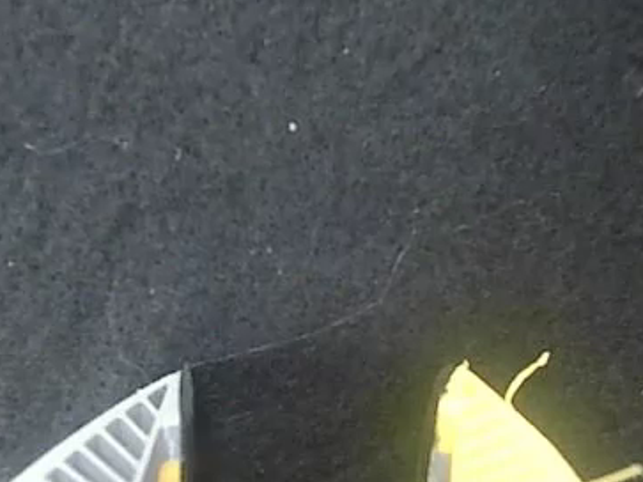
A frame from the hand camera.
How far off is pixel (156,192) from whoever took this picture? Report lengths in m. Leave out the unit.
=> 0.114
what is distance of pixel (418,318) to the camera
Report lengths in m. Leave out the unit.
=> 0.121
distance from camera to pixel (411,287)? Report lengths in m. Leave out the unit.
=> 0.121
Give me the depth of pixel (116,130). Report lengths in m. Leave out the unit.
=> 0.113
